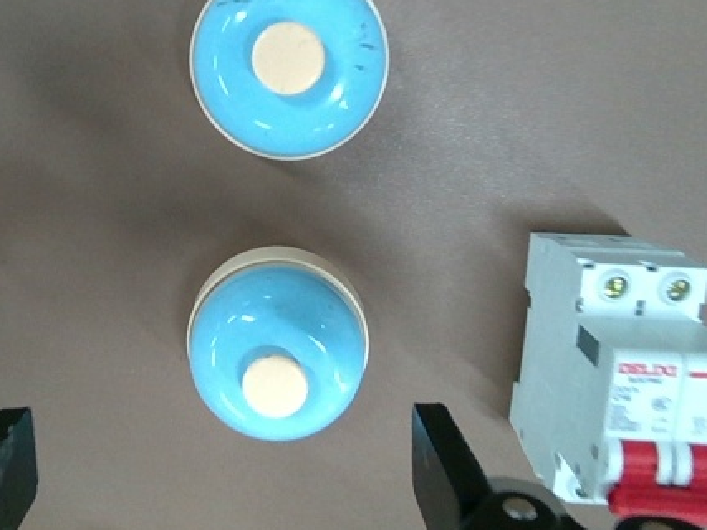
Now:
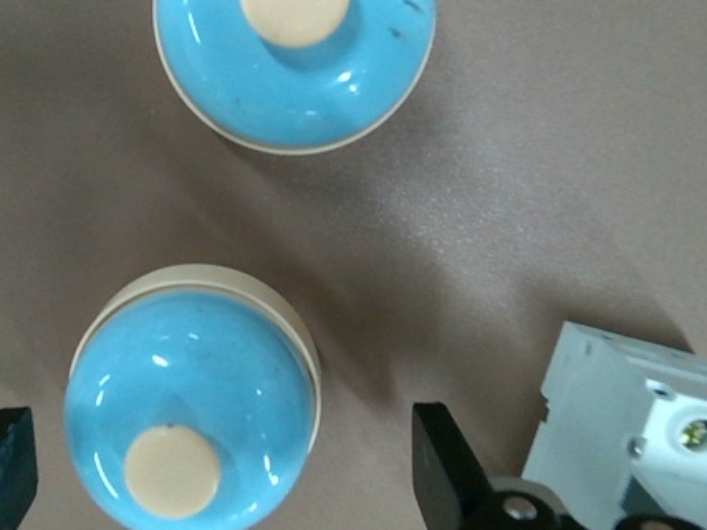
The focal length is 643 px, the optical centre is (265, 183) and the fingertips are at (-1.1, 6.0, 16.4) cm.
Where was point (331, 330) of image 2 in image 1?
[363, 273]
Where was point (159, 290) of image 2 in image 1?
[237, 271]
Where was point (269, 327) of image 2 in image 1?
[318, 279]
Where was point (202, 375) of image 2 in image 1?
[280, 320]
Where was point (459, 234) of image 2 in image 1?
[440, 186]
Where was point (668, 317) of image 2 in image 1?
[604, 213]
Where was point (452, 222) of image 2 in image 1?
[434, 179]
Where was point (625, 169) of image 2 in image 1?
[550, 115]
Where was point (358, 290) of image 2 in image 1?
[376, 240]
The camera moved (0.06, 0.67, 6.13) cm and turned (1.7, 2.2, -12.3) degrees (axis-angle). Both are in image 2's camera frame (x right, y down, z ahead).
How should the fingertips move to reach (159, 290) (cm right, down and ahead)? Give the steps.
In image 1: (237, 271)
Lens distortion: small
With the camera's turn undone = (237, 271) rotated by (-1.7, -2.2, 12.3) degrees = (192, 280)
Shift in x = 192 - 159 = 33 px
Pixels from centre = 192 - 265 = -73 px
Depth = (focal length × move right - pixels from centre × move ahead) / shift = (643 × 0.06 - (-73) × 6.13) / 33 = (38.58 - (-447.49)) / 33 = 486.07 / 33 = 14.7 cm
Right of the camera = (x - centre x) × depth / focal length = (159 - 265) × 14.7 / 643 = -2.4 cm
Down from the camera = (y - centre y) × depth / focal length = (290 - 183) × 14.7 / 643 = 2.4 cm
Offset = (right, down, depth) - fingertips = (-2.4, 2.4, 14.7) - (-1.1, 6.0, 16.4) = (-1.3, -3.6, -1.7) cm
Would the fingertips close on that exact spot? no
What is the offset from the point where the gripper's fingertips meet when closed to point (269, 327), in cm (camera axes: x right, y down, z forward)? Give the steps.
In image 1: (318, 279)
Lens distortion: small
With the camera's turn undone = (318, 279) rotated by (-1.7, -2.2, 12.3) degrees = (270, 305)
Shift in y = 305 - 327 = -22 px
Pixels from centre = 305 - 183 = 122 px
Depth = (focal length × move down - pixels from centre × move ahead) / shift = (643 × 0.67 - 122 × 6.13) / (-22) = (430.81 - 747.86) / (-22) = -317.05 / (-22) = 14.4 cm
Right of the camera = (x - centre x) × depth / focal length = (269 - 265) × 14.4 / 643 = 0.1 cm
Down from the camera = (y - centre y) × depth / focal length = (327 - 183) × 14.4 / 643 = 3.2 cm
Offset = (right, down, depth) - fingertips = (0.1, 3.2, 14.4) - (-1.1, 6.0, 16.4) = (1.2, -2.8, -2.0) cm
Would the fingertips close on that exact spot? no
